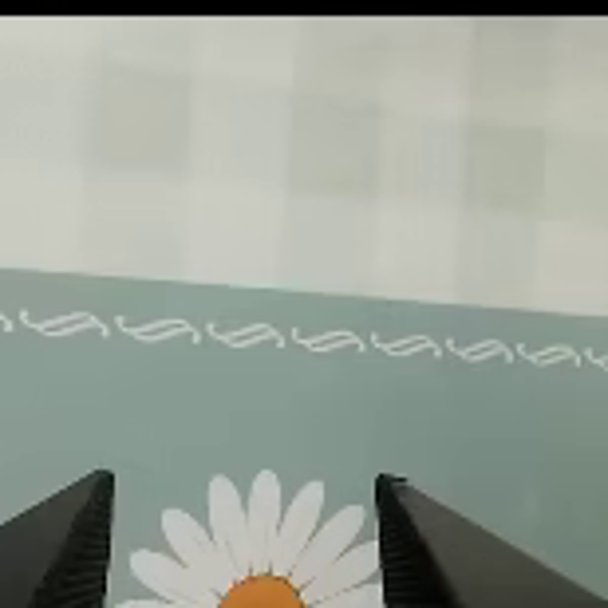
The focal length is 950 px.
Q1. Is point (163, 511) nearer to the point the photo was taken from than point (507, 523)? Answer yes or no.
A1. yes

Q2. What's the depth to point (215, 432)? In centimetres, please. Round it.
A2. 36 centimeters

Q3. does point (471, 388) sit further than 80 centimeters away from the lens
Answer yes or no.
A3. no

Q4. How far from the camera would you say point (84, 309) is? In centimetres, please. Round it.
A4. 34 centimeters

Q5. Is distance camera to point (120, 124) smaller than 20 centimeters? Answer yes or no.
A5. no

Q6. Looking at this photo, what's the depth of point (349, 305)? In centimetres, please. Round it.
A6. 38 centimeters

